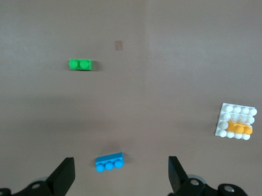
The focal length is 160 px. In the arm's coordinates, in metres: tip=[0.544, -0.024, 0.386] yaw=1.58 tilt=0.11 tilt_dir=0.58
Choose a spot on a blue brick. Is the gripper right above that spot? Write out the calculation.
Blue brick: at (110, 162)
Spot straight below the gripper: (122, 97)
Offset right in the image ≈ -0.051 m
Offset up in the image ≈ -0.219 m
Image right, in the arm's axes = (cos(yaw), sin(yaw)) = (cos(1.58), sin(1.58)) = (-0.009, 1.000)
Image up, in the arm's axes = (-sin(yaw), cos(yaw)) = (-1.000, -0.009)
Move = offset right × image right + offset up × image up = -0.051 × (-0.009, 1.000) + (-0.219) × (-1.000, -0.009) = (0.219, -0.049) m
Target = tip + move = (0.544, -0.024) + (0.219, -0.049) = (0.763, -0.073) m
Distance to move = √(0.219² + (-0.049)²) = 0.224 m
Lined up (within 0.02 m)? 0.224 ≥ 0.02, so no
